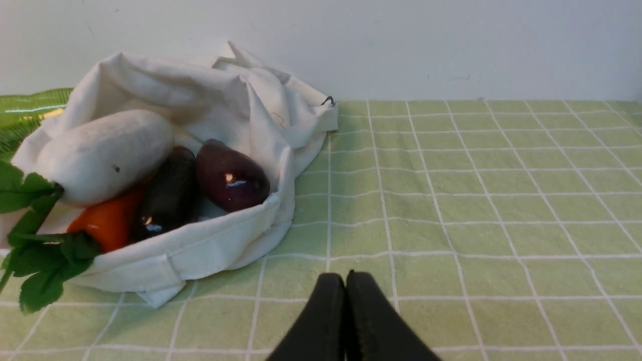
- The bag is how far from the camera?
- 406 millimeters.
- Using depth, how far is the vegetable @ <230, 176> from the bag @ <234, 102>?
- 109 millimeters.
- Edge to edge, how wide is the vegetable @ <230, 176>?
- 58 millimeters.
